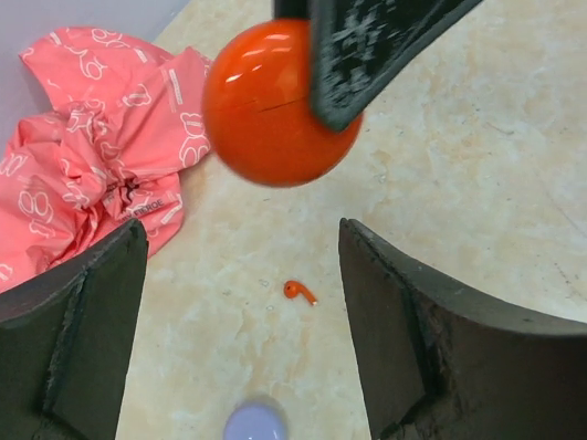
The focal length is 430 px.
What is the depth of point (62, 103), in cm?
54.0
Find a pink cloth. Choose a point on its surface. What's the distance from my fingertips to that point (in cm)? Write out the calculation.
Where the fingertips would meet: pixel (243, 231), depth ≈ 14.9 cm
Pink cloth: pixel (92, 164), depth ≈ 44.8 cm
Forward = object depth - fingertip depth = 44.8 - 14.9 = 29.9 cm
Right of the fingertips ≈ -15.5 cm
Down from the fingertips ≈ -3.1 cm
Distance = sqrt(forward^2 + right^2 + down^2) = sqrt(29.9^2 + (-15.5)^2 + (-3.1)^2) = 33.8 cm
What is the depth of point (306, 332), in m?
0.37
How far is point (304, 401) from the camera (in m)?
0.34
